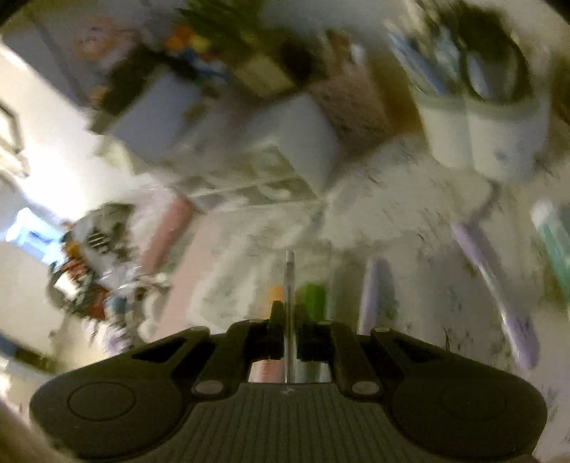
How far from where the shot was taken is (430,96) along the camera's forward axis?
0.534 ft

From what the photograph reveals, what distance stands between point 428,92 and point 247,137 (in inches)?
7.69

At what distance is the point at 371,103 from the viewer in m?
0.26

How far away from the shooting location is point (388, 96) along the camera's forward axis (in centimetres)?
27.6

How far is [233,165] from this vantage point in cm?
28.9

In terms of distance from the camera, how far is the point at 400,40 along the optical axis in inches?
5.51

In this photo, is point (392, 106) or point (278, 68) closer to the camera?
point (278, 68)

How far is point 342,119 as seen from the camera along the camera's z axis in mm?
296

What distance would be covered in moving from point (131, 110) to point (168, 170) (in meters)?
0.10

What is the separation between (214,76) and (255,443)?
0.35 meters

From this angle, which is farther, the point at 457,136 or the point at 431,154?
the point at 431,154

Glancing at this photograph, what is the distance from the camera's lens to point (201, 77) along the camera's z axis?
27.9 centimetres

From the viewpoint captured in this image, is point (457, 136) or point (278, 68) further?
point (278, 68)

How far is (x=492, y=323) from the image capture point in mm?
145

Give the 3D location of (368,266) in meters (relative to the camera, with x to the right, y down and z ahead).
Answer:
(0.072, 0.018, 0.227)

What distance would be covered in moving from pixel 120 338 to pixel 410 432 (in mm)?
872

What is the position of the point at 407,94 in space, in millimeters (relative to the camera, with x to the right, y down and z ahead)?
(157, -197, 278)

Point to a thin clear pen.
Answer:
(289, 303)
